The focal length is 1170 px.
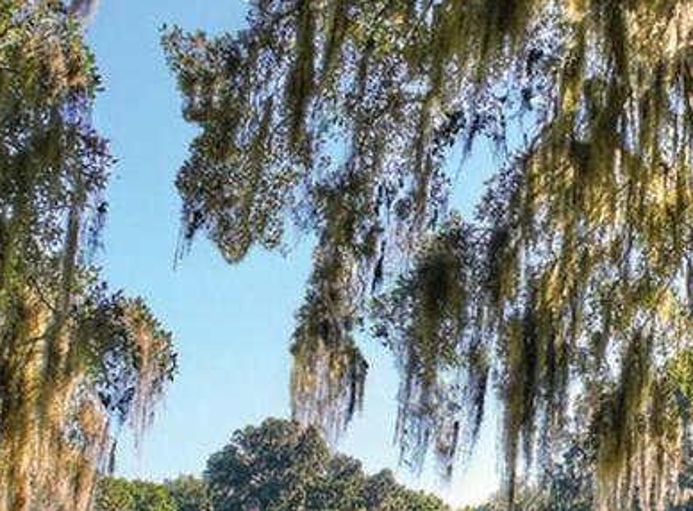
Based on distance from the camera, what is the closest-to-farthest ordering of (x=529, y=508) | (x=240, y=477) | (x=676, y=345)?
(x=529, y=508) → (x=676, y=345) → (x=240, y=477)

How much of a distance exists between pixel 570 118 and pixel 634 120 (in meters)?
0.44

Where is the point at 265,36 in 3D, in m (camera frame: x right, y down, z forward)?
(-0.53, -1.49, 8.47)

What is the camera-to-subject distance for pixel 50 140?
7943 millimetres

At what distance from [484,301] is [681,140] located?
1.80m

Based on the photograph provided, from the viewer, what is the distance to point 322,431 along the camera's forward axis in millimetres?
8700

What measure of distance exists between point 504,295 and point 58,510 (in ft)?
12.4

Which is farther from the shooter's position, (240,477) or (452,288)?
(240,477)

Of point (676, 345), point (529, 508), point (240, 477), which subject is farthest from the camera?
point (240, 477)

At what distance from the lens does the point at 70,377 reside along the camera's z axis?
861cm

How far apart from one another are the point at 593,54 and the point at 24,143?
3726 mm

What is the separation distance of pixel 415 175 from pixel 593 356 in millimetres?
1818

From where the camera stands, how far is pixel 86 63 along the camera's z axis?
8.60 meters

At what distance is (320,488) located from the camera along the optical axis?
243 feet

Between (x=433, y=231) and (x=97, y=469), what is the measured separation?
10.4 feet

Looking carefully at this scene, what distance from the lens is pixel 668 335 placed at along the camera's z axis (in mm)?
8808

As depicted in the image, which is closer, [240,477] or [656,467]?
[656,467]

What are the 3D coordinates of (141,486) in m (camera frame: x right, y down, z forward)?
(-12.82, 14.74, 75.70)

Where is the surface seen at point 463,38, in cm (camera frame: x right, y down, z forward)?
(74, -134, 746)

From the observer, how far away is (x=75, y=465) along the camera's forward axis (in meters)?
9.13

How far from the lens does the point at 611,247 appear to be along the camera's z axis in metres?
8.20

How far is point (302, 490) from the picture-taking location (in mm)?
72635
